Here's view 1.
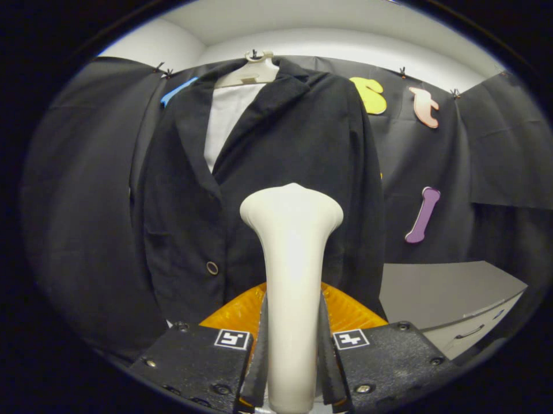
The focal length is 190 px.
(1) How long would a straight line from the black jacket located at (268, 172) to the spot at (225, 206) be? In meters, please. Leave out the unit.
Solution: 0.074
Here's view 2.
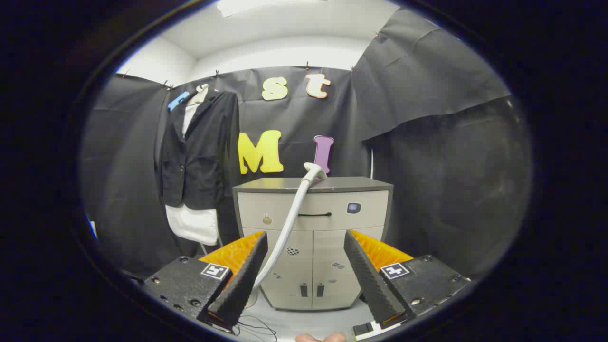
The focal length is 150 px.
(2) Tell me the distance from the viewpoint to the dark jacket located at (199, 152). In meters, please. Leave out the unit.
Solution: 0.494
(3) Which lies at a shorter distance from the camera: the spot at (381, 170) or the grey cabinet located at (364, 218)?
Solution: grey cabinet located at (364, 218)
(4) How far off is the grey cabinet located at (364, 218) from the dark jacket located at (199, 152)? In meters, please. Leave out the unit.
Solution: 0.671
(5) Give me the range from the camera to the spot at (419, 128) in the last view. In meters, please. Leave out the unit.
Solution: 0.481
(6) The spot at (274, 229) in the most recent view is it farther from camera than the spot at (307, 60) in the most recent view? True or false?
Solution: false
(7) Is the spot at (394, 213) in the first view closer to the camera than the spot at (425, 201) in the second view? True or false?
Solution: false
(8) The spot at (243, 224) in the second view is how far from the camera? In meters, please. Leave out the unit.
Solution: 0.462
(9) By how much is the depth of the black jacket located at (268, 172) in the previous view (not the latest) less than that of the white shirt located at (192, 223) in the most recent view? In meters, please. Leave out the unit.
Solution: 0.225
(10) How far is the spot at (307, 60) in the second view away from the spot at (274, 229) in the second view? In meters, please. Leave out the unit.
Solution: 1.385
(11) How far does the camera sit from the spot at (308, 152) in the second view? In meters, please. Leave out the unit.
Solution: 1.009
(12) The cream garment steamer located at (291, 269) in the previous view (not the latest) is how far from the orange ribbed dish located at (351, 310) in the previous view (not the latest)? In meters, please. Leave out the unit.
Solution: 0.048
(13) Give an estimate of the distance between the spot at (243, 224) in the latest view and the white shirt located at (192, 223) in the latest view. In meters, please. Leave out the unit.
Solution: 0.256
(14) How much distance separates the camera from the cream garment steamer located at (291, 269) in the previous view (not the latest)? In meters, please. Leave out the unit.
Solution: 0.110
